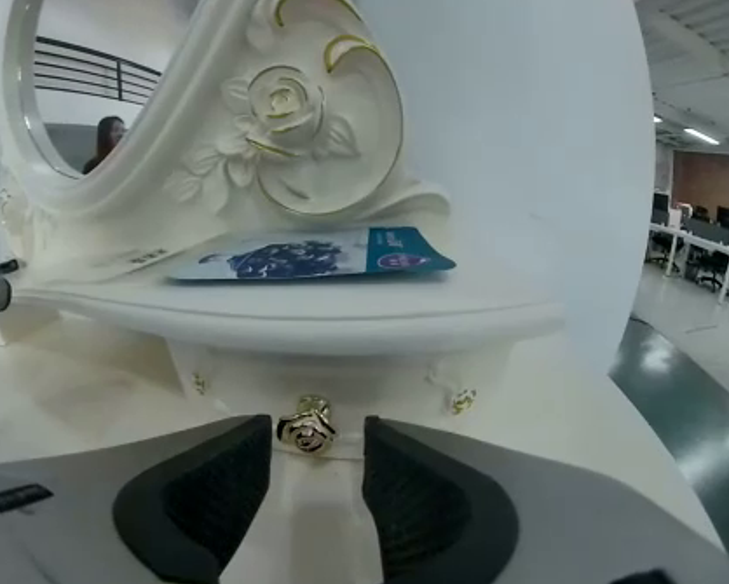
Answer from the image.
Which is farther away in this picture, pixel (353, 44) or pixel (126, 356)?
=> pixel (126, 356)
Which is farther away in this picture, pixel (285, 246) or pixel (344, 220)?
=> pixel (344, 220)
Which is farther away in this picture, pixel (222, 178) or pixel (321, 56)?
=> pixel (222, 178)
